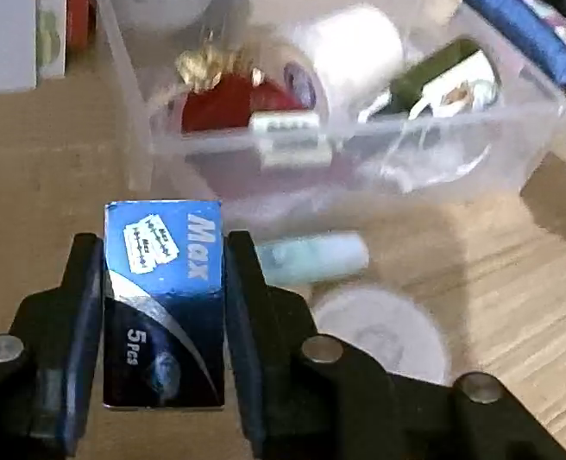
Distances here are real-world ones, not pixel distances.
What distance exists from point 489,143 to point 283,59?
4.91 inches

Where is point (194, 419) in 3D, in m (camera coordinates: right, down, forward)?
(-0.030, 0.073, 0.192)

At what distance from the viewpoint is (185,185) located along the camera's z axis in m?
0.202

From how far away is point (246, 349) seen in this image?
0.300 ft

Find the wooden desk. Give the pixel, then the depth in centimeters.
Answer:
[555,333], 26.9 centimeters

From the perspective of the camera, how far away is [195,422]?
0.191 meters

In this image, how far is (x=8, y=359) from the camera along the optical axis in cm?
7.3

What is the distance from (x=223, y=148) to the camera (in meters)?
0.191

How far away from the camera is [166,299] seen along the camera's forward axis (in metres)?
0.107

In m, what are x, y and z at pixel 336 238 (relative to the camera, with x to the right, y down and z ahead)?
(0.025, 0.005, 0.254)

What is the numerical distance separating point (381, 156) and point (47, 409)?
7.77 inches

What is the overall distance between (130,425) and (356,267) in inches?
4.93

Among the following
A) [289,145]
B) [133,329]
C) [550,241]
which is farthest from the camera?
[550,241]

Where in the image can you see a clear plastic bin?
(348,152)

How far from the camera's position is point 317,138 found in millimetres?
210

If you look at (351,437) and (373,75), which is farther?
(373,75)

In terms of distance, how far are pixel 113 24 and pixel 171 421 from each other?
17.3 cm

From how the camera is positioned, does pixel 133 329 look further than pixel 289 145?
No

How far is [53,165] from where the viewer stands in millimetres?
251

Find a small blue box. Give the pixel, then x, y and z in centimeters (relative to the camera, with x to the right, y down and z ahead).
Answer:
[164,299], at (-2.4, 1.5, 10.7)
